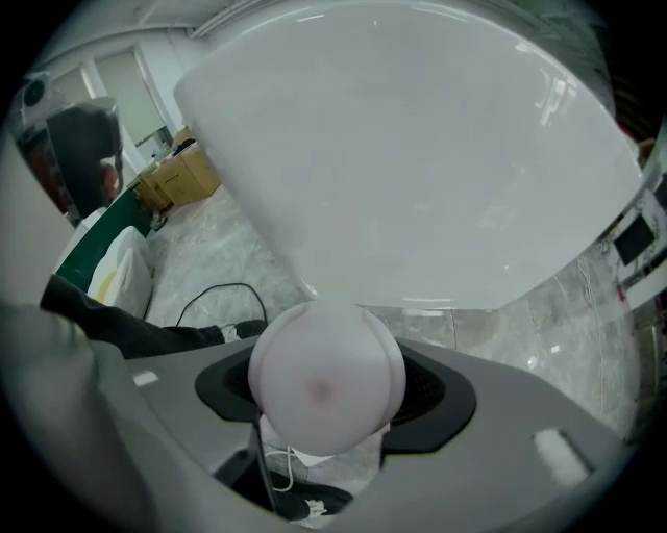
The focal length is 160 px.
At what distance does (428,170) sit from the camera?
11.8cm

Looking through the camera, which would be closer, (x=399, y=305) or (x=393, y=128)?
(x=393, y=128)

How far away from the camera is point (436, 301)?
14.88 inches

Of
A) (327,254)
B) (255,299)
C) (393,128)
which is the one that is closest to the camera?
(393,128)

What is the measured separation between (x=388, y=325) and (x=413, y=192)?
15.83 inches

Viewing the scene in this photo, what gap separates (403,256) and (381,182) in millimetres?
132

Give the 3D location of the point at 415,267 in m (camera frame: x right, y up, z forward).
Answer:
(0.137, -0.011, 0.255)

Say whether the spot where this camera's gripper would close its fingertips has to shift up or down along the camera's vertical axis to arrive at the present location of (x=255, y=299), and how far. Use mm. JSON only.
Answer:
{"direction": "down", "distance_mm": 90}

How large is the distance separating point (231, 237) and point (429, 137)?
0.896 m

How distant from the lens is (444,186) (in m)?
0.127

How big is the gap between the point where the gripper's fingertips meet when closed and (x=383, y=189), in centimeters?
14.0

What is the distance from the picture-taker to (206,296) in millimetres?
565

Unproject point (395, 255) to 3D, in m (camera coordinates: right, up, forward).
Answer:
(0.093, 0.008, 0.236)

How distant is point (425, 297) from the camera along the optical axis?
363 millimetres

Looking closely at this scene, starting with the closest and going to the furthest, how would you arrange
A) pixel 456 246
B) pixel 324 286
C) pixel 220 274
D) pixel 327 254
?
pixel 456 246 → pixel 327 254 → pixel 324 286 → pixel 220 274

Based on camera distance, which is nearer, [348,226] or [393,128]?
[393,128]

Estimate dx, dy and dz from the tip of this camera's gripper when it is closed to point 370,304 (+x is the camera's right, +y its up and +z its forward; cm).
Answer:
(11.3, -8.0, 35.6)

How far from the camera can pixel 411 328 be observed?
0.419 metres

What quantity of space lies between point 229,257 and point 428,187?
2.618 ft

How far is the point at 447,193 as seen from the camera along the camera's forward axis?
5.17 inches

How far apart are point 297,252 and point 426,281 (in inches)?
10.17

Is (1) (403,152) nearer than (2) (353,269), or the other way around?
(1) (403,152)

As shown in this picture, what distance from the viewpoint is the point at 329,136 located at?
0.113 meters

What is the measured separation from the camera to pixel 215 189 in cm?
116.3

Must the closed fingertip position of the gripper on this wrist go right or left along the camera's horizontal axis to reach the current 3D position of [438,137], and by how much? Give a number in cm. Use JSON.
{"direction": "right", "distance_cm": 9.0}

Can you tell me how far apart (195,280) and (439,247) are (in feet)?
3.067

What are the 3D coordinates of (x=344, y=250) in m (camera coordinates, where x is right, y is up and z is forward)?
(0.014, 0.016, 0.245)
